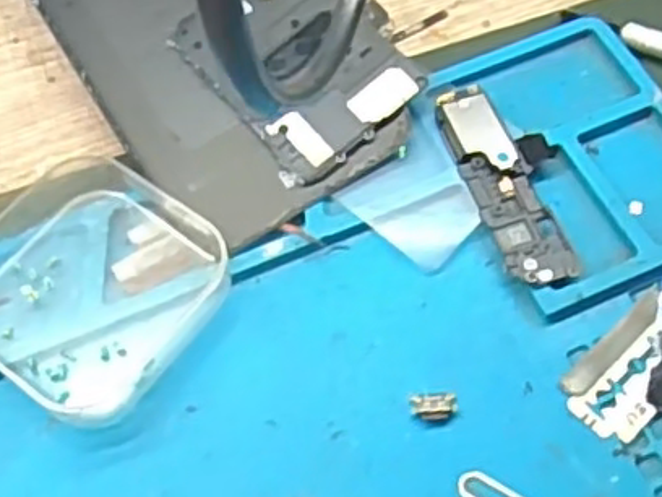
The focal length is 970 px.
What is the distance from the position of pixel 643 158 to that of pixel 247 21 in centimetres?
12.5

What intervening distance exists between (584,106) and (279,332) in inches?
4.55

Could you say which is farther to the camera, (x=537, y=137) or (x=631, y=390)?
(x=537, y=137)

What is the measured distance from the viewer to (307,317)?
0.262 meters

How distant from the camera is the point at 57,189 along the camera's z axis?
0.281 metres

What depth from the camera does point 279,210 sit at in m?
0.275

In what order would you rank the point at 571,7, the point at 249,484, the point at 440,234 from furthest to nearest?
the point at 571,7, the point at 440,234, the point at 249,484

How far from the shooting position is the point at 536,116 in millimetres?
292

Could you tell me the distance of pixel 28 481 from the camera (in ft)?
0.801

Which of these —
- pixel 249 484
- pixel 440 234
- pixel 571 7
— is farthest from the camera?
pixel 571 7

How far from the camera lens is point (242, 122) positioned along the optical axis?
0.285 m

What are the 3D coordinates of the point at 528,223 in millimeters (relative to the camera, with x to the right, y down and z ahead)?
(55, -7, 267)

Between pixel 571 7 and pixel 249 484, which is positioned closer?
pixel 249 484

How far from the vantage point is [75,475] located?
0.798 ft

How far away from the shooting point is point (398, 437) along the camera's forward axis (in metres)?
0.243

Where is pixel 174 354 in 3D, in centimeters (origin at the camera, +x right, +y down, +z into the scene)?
(-4.1, 2.8, 25.5)

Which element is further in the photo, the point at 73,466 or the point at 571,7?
the point at 571,7

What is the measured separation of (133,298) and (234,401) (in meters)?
0.041

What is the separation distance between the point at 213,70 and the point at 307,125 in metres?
0.035

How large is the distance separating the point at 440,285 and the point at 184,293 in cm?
6.9

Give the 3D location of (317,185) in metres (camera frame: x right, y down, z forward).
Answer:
(-0.004, -0.018, 0.277)

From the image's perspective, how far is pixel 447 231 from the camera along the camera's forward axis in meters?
0.270

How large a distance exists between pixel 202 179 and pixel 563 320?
0.357 feet
